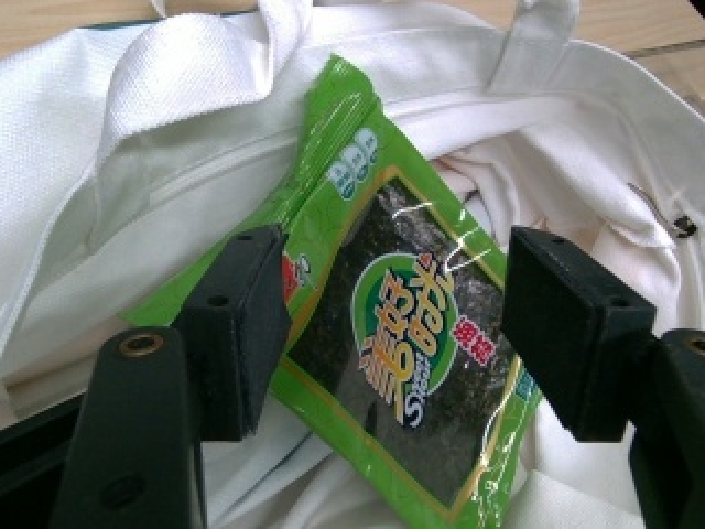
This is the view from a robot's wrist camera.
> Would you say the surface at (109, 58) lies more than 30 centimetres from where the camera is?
No.
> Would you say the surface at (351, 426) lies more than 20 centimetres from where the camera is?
No.
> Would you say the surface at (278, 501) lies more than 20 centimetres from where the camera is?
No.
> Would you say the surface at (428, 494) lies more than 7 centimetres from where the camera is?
Yes.
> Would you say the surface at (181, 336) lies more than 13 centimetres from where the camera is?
No.
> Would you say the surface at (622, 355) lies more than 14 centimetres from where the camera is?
No.
